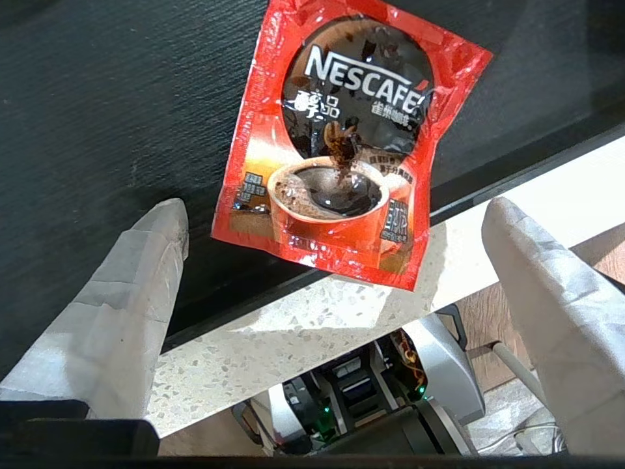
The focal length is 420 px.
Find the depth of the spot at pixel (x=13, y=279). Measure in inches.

The camera is 4.9in from the spot at pixel (x=13, y=279).

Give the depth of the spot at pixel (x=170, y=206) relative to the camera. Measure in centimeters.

Somewhere near 11.7cm.

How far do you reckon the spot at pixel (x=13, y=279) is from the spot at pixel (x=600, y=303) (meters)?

About 0.152m, straight-line.

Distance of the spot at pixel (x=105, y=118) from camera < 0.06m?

no

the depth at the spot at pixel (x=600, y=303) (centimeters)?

Somewhere near 8.1cm.

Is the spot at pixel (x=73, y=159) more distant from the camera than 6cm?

yes

